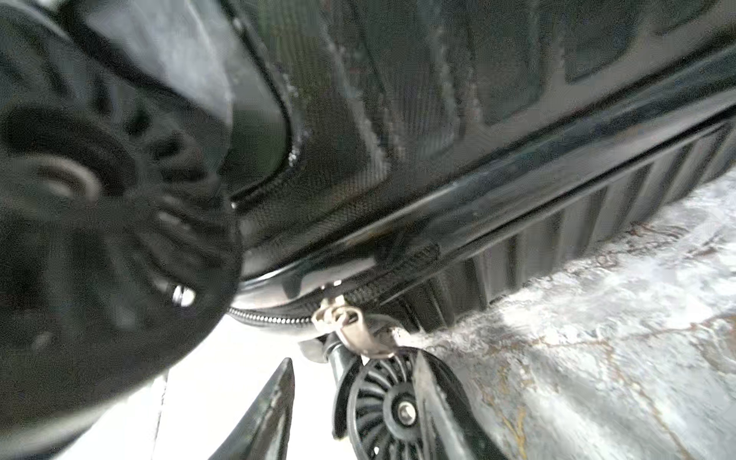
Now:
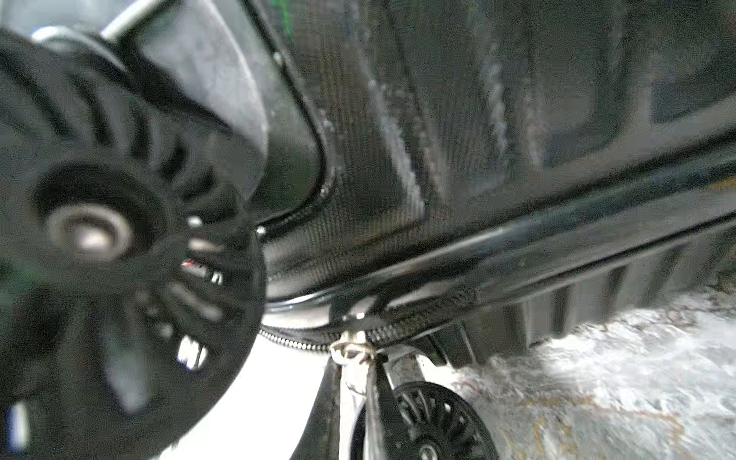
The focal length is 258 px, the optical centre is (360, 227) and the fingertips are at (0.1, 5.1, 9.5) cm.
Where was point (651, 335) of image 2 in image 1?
[586, 278]
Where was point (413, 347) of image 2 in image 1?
[387, 316]
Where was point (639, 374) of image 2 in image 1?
[579, 311]
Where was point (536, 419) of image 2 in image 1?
[500, 364]
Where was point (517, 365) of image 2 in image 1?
[482, 322]
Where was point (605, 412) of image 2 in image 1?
[555, 347]
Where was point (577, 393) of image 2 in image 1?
[531, 336]
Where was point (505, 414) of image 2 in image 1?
[474, 365]
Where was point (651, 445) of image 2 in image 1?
[591, 367]
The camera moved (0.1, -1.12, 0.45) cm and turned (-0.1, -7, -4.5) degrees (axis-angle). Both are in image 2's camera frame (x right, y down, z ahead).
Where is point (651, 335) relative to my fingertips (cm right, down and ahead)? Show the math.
Match in image 1: (586, 278)
Lens distortion: small, but non-square pixels can throw off triangulation
Depth by eye ≈ 12.3 cm
Right of the camera ≈ 13.9 cm
Down from the camera ≈ 4.8 cm
From the fingertips = (right, down, depth) - fingertips = (13.9, 4.8, 12.3) - (0.1, 5.1, 9.5) = (13.8, -0.3, 2.8) cm
Would the fingertips close on that exact spot? no
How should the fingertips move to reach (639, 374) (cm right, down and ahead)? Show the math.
Match in image 1: (579, 311)
Lens distortion: small, but non-square pixels can throw off triangulation
Depth by eye ≈ 11.6 cm
Right of the camera ≈ 12.6 cm
Down from the camera ≈ 6.2 cm
From the fingertips = (right, down, depth) - fingertips = (12.6, 6.2, 11.6) - (0.1, 5.1, 9.5) = (12.5, 1.1, 2.1) cm
Would the fingertips close on that exact spot? no
